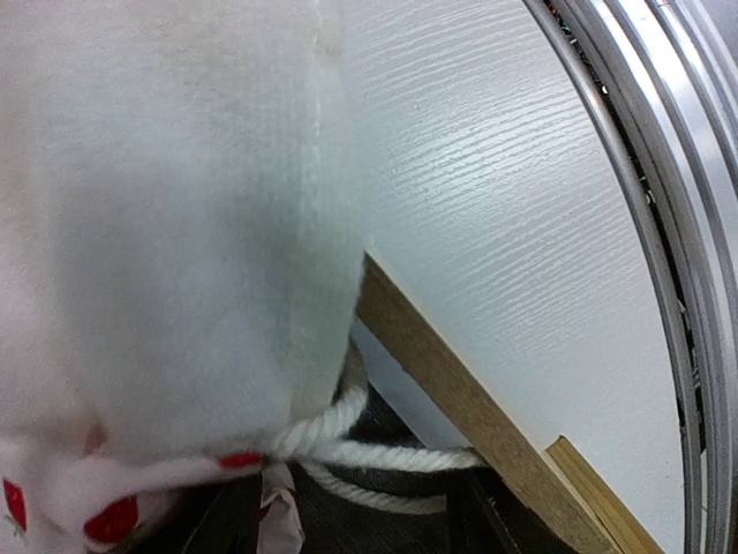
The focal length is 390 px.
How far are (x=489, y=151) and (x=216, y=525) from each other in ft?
0.552

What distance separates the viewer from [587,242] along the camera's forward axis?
0.163 metres

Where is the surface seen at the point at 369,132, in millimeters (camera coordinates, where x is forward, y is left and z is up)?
(167, -5, 61)

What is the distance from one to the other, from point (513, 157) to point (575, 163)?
0.106 feet

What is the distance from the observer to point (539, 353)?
0.552 feet

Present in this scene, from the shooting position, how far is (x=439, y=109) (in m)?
0.164

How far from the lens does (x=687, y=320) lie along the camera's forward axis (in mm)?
160

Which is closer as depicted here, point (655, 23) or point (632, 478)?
point (655, 23)

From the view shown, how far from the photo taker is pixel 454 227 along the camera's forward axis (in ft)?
0.549

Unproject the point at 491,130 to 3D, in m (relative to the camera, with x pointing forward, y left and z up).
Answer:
(0.163, -0.060, 0.063)

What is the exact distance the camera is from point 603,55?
152mm

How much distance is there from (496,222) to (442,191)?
0.091ft

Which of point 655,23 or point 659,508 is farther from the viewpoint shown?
point 659,508

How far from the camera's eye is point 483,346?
170mm

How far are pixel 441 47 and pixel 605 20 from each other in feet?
0.301

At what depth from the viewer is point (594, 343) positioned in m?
0.166
